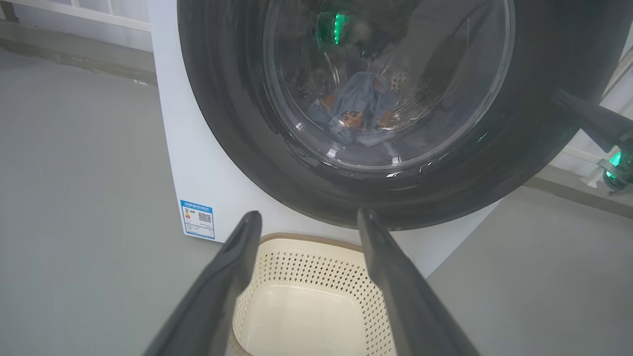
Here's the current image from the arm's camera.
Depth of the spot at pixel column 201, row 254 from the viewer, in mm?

That's 505 mm.

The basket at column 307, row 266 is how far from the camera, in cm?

Its depth is about 48.8 cm.

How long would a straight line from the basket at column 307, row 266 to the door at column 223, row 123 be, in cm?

Close to 32.8 cm.

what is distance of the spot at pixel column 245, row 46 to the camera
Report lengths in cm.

Approximately 27.9 cm.

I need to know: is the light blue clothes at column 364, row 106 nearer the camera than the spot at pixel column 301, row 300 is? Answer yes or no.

yes

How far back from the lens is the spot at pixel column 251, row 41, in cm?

The depth is 28.0 cm.

